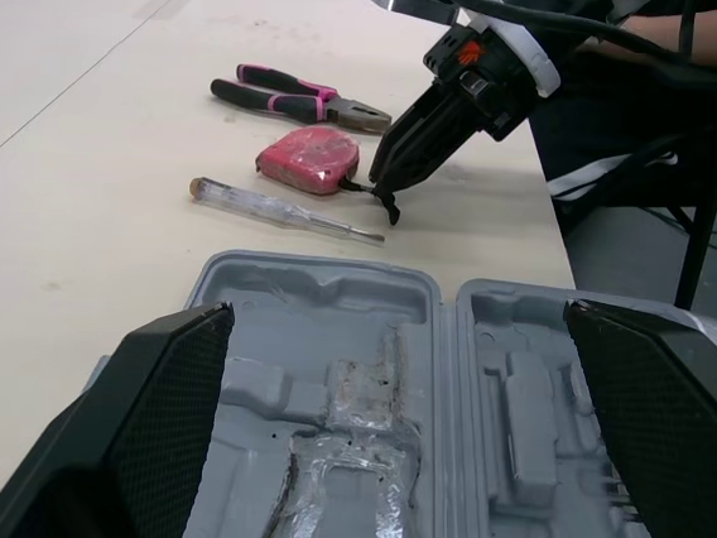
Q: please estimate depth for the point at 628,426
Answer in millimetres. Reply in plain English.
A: The point at 628,426 sits about 79mm away.
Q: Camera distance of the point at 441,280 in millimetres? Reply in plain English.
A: 270mm, roughly.
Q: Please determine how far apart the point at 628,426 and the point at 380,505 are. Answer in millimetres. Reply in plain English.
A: 120mm
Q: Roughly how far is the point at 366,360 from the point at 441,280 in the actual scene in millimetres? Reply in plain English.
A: That's roughly 71mm.
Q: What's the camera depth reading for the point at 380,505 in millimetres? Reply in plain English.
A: I'd say 177mm.
